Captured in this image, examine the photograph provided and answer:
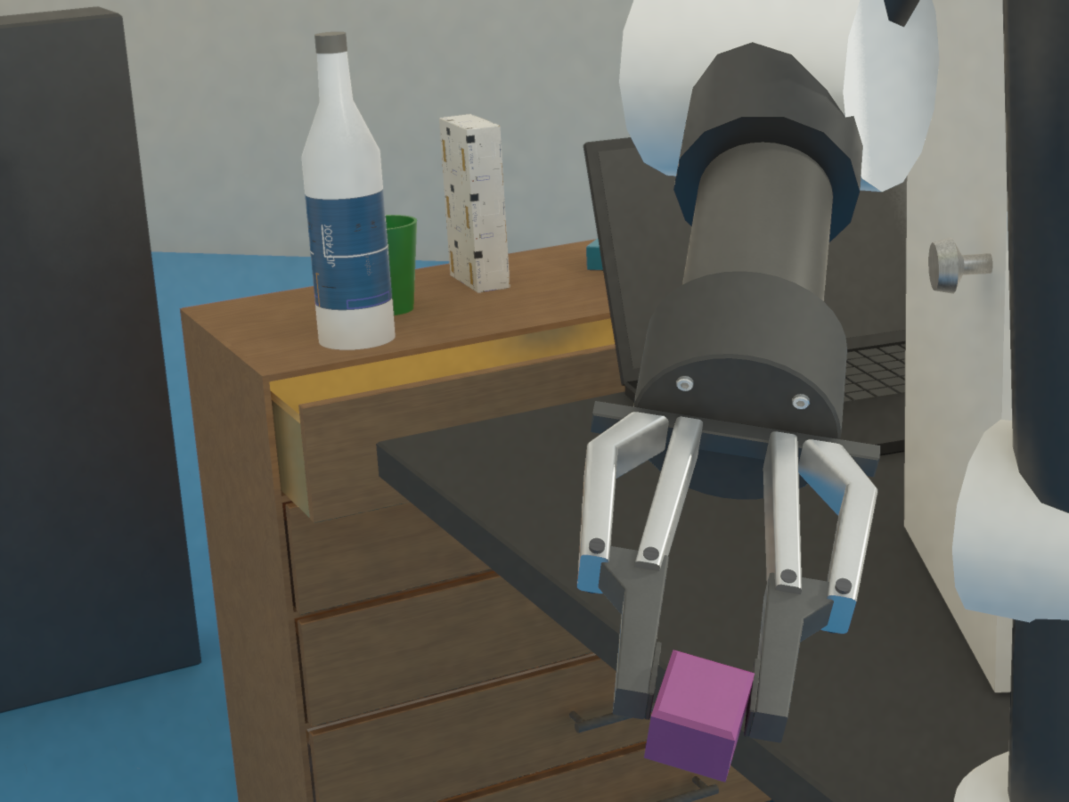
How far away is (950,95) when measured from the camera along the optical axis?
980 millimetres

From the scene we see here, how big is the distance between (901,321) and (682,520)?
0.399 m

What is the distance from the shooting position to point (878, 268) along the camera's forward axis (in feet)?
4.992

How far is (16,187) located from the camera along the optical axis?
2299mm

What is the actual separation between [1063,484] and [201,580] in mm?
2274

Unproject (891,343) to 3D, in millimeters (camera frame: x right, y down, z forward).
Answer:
(292, -47, 1518)

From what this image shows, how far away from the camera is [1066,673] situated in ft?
2.443

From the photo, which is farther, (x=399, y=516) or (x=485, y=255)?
(x=485, y=255)

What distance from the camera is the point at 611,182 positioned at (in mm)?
1470

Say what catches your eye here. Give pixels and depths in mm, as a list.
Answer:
- cube (698, 716): 470 mm

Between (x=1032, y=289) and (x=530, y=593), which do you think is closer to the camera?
(x=1032, y=289)

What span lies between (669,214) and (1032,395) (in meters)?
0.785

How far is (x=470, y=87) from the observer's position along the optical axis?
456.2 centimetres

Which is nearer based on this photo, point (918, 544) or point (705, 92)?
point (705, 92)

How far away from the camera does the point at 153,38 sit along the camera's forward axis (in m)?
4.814

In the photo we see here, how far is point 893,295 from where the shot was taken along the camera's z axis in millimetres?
1523

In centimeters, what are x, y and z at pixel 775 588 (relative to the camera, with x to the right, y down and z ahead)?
(6.6, 5.1, 50.6)

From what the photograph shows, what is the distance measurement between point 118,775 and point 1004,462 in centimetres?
175.9
